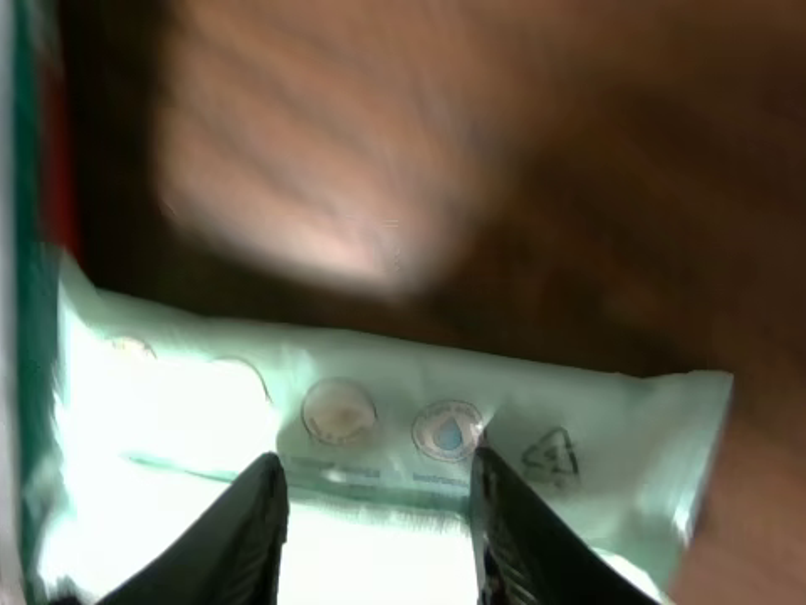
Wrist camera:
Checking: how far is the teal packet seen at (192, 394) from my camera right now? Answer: 10.3 cm
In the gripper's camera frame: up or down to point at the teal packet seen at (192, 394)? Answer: up
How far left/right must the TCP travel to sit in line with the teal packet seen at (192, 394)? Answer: left by 3.3 cm
